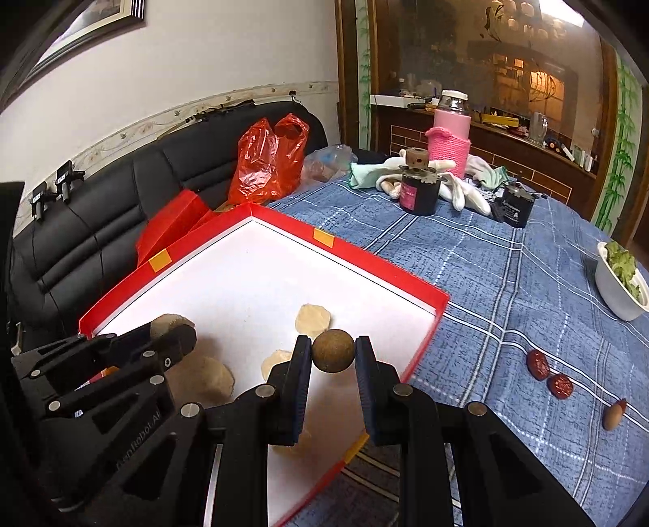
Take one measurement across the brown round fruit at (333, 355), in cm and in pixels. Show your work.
Real span ~ 2.1 cm
Opposite edges: (333, 328), (333, 373)
Apparent span = 373 - 328 = 45 px
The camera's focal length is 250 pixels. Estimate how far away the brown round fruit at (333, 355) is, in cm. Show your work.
Depth = focal length * real span / apparent span = 250 * 2.1 / 45 = 11.7 cm
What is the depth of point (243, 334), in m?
0.190
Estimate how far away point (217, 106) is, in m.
0.975
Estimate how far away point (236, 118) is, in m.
0.966
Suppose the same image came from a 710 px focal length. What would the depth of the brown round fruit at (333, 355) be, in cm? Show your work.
Depth = focal length * real span / apparent span = 710 * 2.1 / 45 = 33.1 cm
